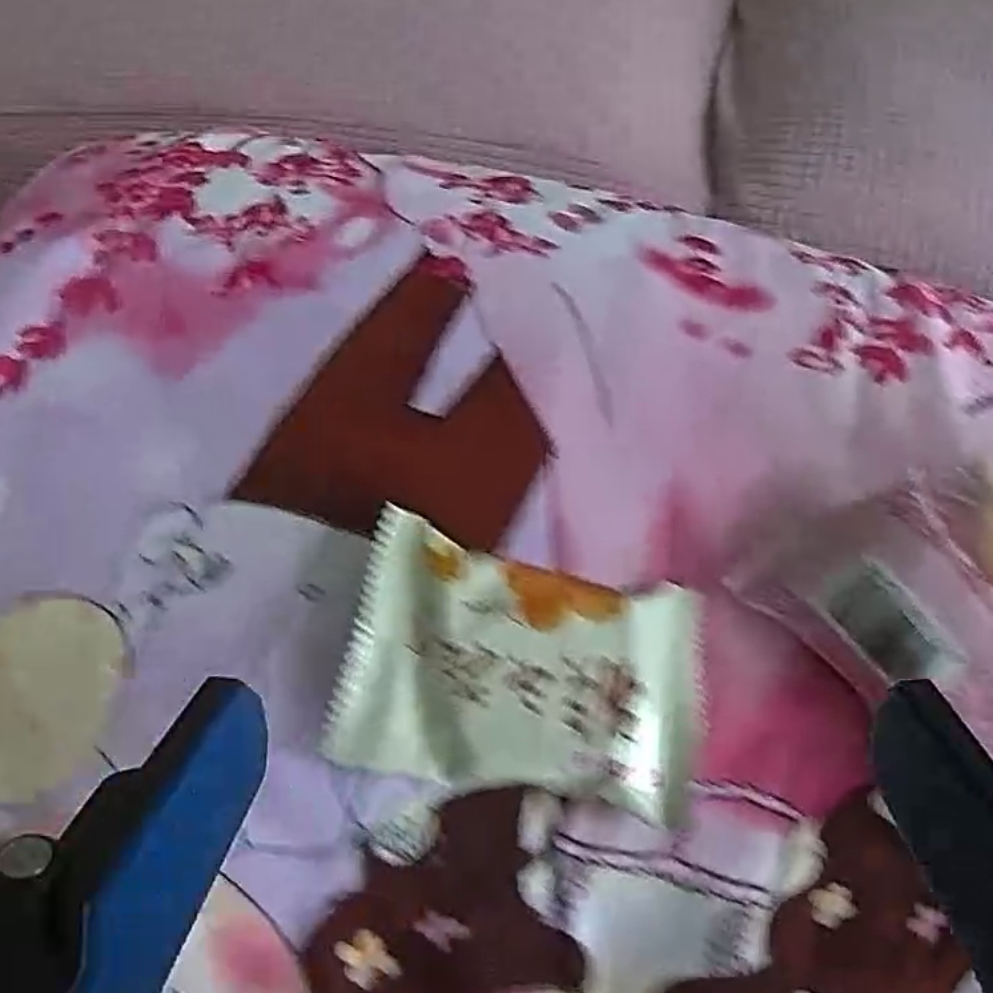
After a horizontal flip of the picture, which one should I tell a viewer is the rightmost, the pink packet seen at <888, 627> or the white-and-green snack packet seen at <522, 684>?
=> the white-and-green snack packet
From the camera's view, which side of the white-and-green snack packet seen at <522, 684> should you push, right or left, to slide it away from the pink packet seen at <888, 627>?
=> right
